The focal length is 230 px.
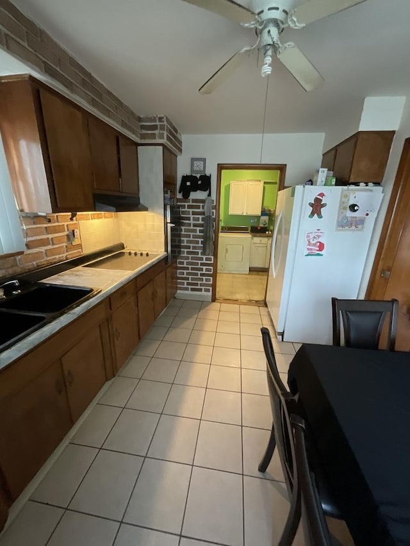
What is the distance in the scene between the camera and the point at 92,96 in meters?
1.72

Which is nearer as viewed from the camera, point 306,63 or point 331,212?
point 306,63

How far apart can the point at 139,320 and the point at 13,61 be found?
193 centimetres

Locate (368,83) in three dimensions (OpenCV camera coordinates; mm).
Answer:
(1236, -1438, 1716)

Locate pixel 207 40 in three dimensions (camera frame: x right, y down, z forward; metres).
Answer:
(0.02, -1.33, 1.29)

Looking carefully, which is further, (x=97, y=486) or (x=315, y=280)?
(x=315, y=280)

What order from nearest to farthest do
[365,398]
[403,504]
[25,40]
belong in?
[403,504] < [365,398] < [25,40]

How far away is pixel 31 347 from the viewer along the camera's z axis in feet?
3.43

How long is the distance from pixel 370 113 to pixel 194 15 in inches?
68.5

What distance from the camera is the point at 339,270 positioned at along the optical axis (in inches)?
90.0

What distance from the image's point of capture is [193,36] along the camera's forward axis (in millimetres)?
1271

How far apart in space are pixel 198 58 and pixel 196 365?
2.38 metres

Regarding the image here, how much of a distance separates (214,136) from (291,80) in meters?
1.50

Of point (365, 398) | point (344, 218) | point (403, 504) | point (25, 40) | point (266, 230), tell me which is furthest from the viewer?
point (266, 230)

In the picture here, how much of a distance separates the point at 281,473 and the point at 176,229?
281 centimetres

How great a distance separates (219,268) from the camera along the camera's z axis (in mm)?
5090

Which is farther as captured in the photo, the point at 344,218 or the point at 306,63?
the point at 344,218

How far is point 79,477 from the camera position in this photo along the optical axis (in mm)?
1269

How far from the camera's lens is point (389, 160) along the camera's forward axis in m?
2.04

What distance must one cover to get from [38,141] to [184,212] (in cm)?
203

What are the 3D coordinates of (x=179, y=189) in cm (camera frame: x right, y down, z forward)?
(-36, -117, 319)

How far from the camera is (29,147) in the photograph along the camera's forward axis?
138 centimetres

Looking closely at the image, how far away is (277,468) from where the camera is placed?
4.41 feet
